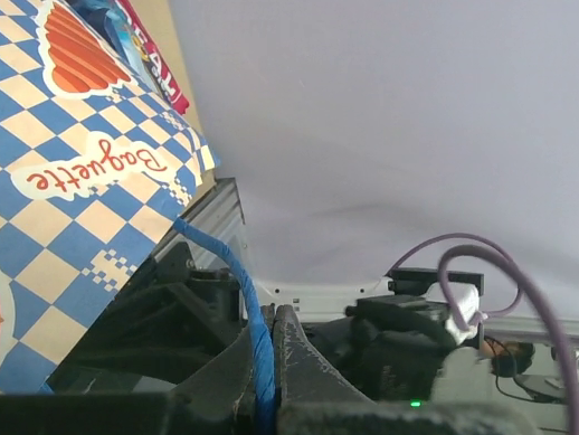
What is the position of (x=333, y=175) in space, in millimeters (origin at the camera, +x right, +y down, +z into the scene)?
(78, -74, 768)

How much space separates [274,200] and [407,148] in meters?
0.27

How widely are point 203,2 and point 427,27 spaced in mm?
342

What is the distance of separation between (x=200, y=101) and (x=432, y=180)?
420 mm

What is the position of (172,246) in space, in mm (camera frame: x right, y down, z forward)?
(-176, 44, 658)

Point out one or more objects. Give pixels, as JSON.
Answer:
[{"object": "paper bag", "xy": [37, 168]}]

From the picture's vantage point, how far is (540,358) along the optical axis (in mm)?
781

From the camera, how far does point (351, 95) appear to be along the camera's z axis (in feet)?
2.27

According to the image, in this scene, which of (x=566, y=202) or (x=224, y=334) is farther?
(x=566, y=202)

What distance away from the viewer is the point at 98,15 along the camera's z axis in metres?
0.37

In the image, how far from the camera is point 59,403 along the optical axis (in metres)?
0.03

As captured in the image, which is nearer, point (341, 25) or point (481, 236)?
point (341, 25)

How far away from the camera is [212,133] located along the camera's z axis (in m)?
0.80

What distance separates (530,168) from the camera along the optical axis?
0.66 m

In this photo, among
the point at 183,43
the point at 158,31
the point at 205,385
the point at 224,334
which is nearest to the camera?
the point at 205,385

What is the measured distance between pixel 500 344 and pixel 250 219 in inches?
20.76

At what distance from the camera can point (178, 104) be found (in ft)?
1.92

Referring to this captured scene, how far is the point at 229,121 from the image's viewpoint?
778 mm
